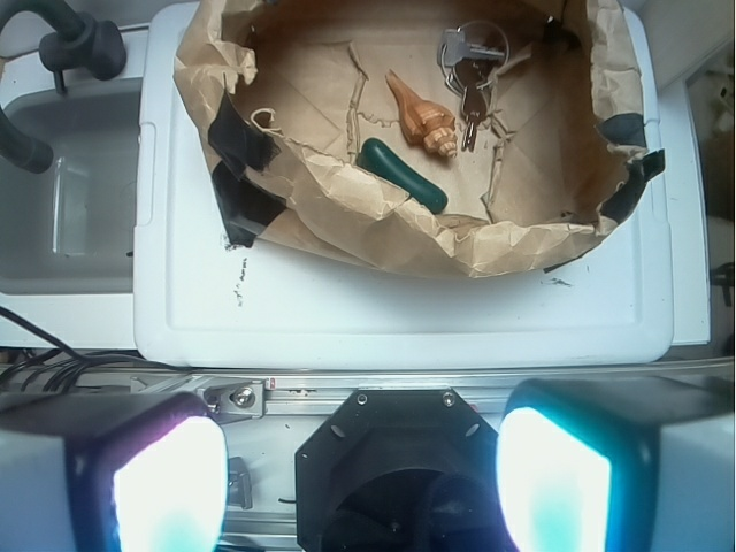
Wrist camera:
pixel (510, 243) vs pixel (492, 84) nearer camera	Pixel (510, 243).
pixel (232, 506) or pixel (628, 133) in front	Pixel (628, 133).
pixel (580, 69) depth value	262 millimeters.
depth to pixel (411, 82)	288 millimeters.
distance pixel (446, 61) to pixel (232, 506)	374 millimeters.
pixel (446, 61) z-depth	286 millimeters.
